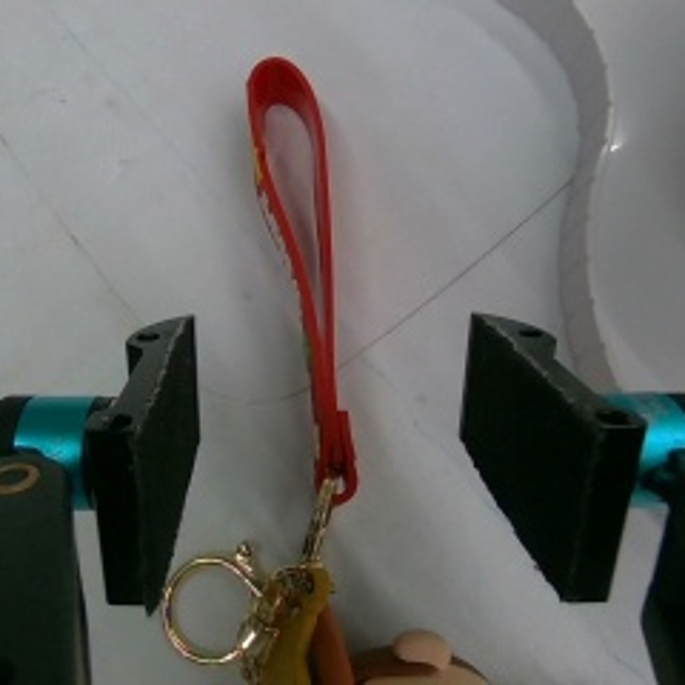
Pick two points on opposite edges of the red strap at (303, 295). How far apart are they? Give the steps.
True size ≈ 10.5 cm
Edge pixels: (280, 57), (322, 480)
Apparent size = √((322 − 280)² + (480 − 57)²) = 425 px
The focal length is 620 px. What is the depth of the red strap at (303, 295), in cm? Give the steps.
Depth = focal length × true size ÷ apparent size = 620 × 10.5 ÷ 425 = 15.3 cm
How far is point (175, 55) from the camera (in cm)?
17.7
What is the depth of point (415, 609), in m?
0.134
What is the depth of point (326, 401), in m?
0.142
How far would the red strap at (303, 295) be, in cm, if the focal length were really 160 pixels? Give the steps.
Depth = focal length × true size ÷ apparent size = 160 × 10.5 ÷ 425 = 4.0 cm
